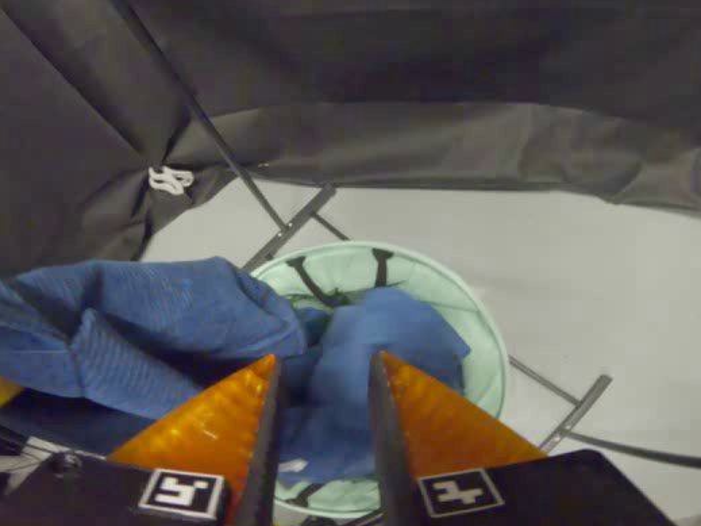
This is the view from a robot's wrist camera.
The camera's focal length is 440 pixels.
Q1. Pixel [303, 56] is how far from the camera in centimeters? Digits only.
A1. 69

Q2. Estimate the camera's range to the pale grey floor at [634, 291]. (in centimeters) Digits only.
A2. 74

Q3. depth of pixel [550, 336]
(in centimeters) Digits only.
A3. 75

